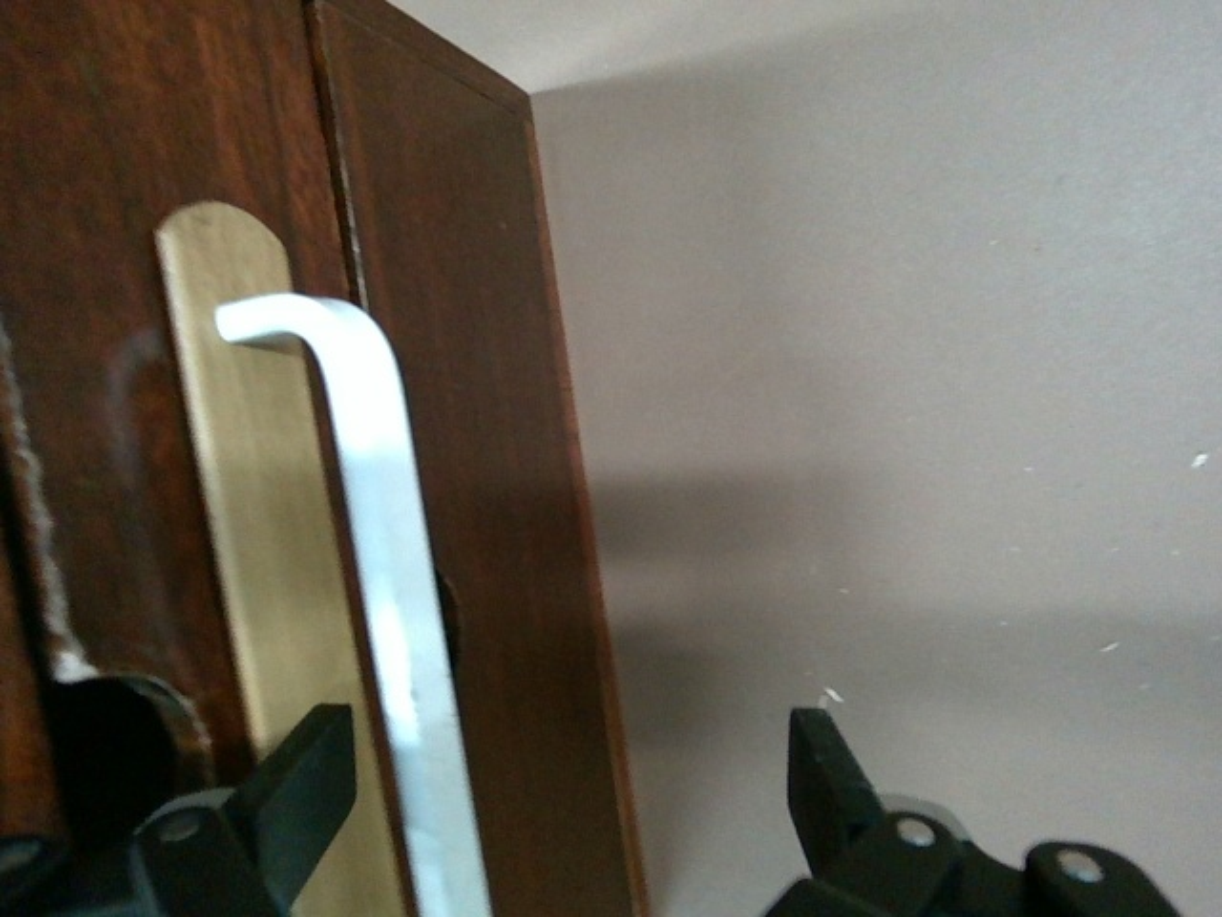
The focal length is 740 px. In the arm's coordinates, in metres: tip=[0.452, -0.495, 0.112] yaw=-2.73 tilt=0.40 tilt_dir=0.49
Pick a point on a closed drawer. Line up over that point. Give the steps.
Closed drawer: pixel (251, 440)
Where the gripper would land: (718, 595)
Error right in the image ≈ -0.057 m
Error up in the image ≈ 0.070 m
Image right, in the arm's axes = (cos(yaw), sin(yaw)) = (cos(-2.73), sin(-2.73)) = (-0.916, -0.400)
Image up, in the arm's axes = (-sin(yaw), cos(yaw)) = (0.400, -0.916)
Move = error right × image right + error up × image up = -0.057 × (-0.916, -0.400) + 0.070 × (0.400, -0.916) = (0.080, -0.041) m
New position = tip + move = (0.452, -0.495) + (0.080, -0.041) = (0.532, -0.536) m
Distance to move = √(0.080² + (-0.041)²) = 0.090 m
Already lined up (within 0.02 m)? 0.090 ≥ 0.02, so no
